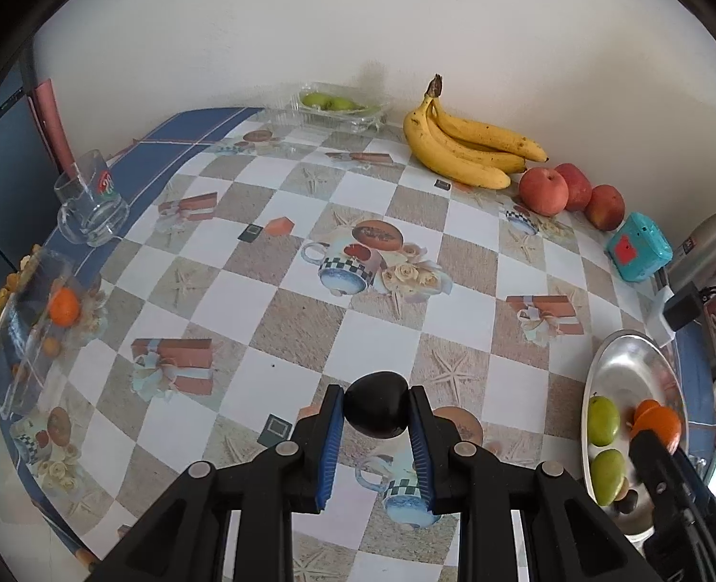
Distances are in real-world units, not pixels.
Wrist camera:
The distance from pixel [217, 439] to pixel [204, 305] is five inches.
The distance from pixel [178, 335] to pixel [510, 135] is nineteen inches.
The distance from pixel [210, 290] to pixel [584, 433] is fourteen inches.
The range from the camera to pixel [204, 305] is ten inches.
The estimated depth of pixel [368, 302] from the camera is ten inches.
